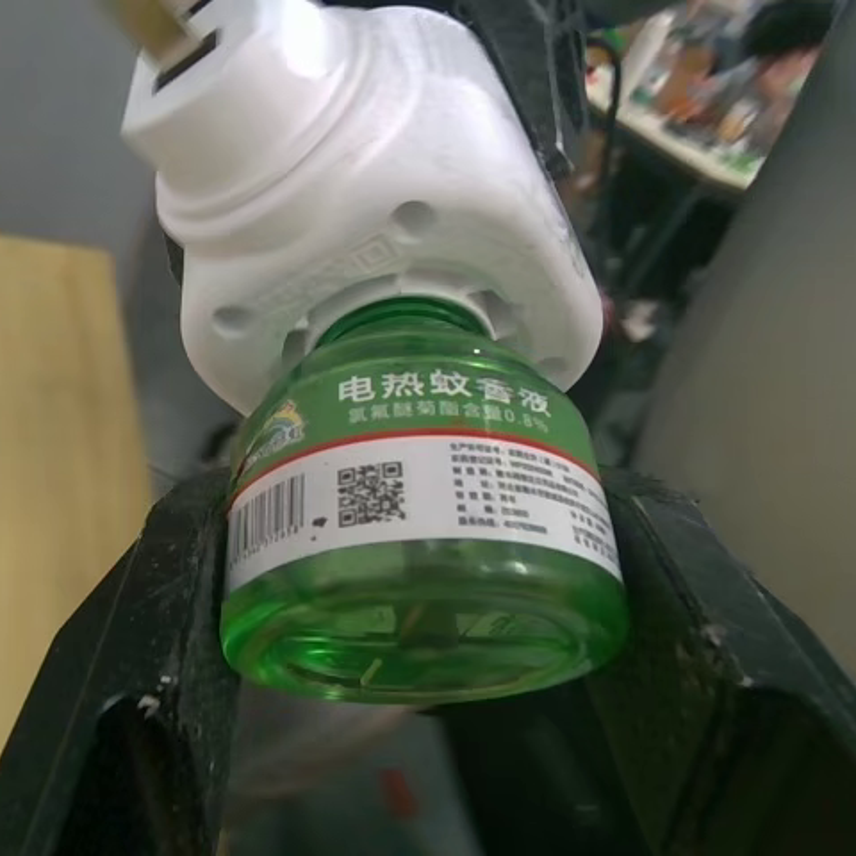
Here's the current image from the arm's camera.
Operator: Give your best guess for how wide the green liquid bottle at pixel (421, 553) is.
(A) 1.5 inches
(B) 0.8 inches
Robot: (A)
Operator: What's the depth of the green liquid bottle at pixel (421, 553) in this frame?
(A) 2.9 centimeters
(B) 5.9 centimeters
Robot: (B)
